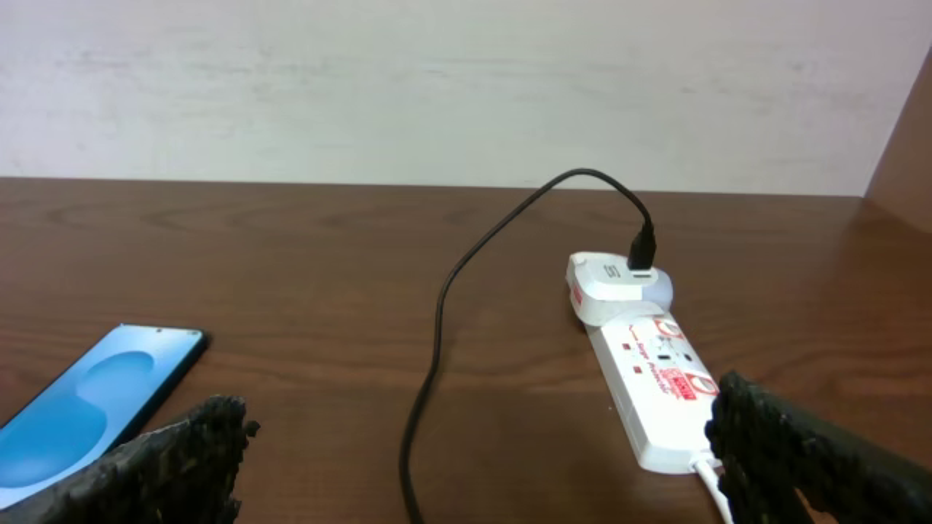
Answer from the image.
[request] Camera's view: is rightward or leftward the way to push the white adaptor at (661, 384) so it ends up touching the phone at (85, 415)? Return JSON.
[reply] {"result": "leftward"}
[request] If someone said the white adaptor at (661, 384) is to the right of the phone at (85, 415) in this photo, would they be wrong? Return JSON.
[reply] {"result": "no"}
